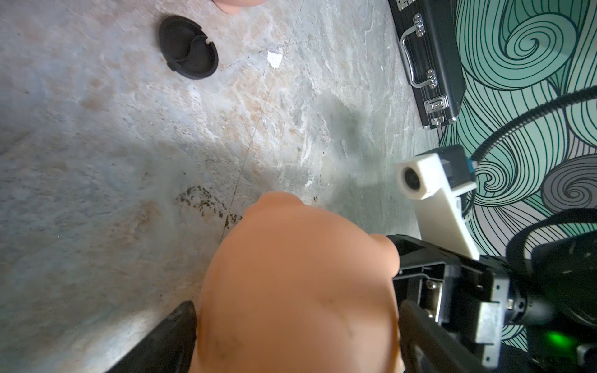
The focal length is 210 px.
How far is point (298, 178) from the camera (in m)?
0.20
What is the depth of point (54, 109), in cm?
9.9
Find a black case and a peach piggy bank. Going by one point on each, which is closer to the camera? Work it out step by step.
Black case: at (432, 48), depth ≈ 39.7 cm
Peach piggy bank: at (297, 308), depth ≈ 7.5 cm
Compare the depths: 7.5 < 39.7
Closer to the camera: peach piggy bank
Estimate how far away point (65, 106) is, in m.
0.10
